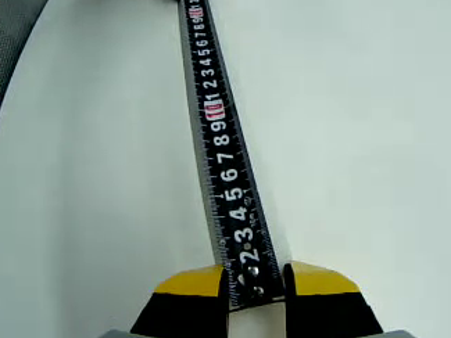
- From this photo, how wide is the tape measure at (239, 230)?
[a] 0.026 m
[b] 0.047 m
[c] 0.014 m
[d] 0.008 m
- [a] 0.026 m
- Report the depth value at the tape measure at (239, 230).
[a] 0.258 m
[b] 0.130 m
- [b] 0.130 m
